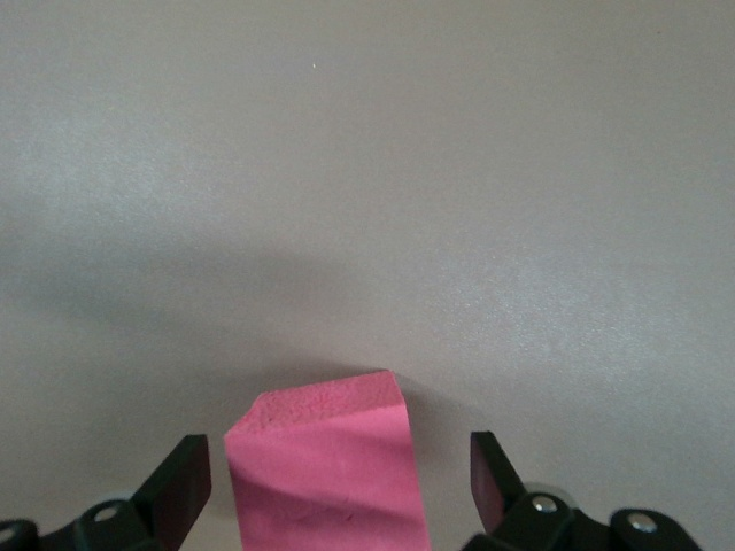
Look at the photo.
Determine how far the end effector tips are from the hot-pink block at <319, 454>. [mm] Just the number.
26
